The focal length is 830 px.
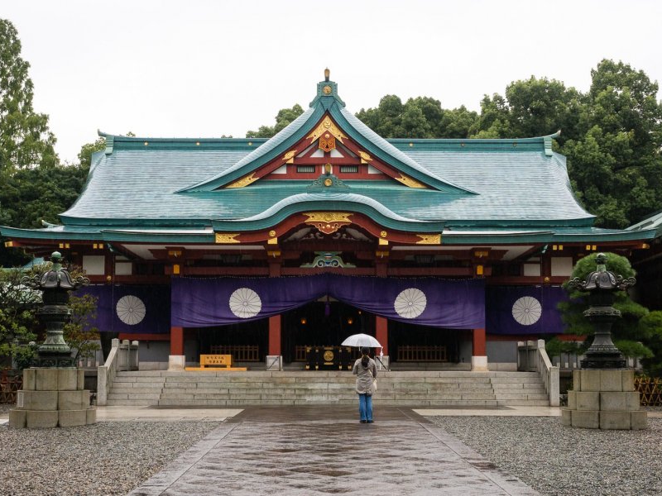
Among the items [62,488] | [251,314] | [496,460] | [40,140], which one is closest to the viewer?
[62,488]

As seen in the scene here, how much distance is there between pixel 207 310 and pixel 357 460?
620 inches

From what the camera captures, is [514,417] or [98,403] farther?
[98,403]

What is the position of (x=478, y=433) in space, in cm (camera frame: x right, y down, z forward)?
(268, 337, 1510)

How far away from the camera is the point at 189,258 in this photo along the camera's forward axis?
2709 cm

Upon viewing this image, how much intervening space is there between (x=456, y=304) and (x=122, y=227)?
11.9 m

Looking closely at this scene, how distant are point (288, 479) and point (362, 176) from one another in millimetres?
21317

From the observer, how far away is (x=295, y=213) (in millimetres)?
25448

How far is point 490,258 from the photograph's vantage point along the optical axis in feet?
89.8

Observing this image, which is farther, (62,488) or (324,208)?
(324,208)

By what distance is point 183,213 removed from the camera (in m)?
29.7

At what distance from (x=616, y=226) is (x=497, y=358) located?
14580mm

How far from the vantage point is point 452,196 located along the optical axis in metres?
31.0

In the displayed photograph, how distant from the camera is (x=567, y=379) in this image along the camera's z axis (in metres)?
24.3

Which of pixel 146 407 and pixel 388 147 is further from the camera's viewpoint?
pixel 388 147

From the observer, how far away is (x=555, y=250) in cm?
2873

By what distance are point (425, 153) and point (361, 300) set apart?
10.2 metres

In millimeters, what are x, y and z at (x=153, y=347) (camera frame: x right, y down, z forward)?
(-6131, 3444, 28657)

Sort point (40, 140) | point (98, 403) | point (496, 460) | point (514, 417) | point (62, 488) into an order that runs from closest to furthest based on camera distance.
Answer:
1. point (62, 488)
2. point (496, 460)
3. point (514, 417)
4. point (98, 403)
5. point (40, 140)

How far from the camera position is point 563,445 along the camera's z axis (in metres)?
13.5

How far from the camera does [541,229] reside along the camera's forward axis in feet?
96.5

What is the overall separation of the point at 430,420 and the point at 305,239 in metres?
10.7

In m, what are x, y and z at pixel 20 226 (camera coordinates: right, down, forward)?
(-16.75, -1.14, 44.70)
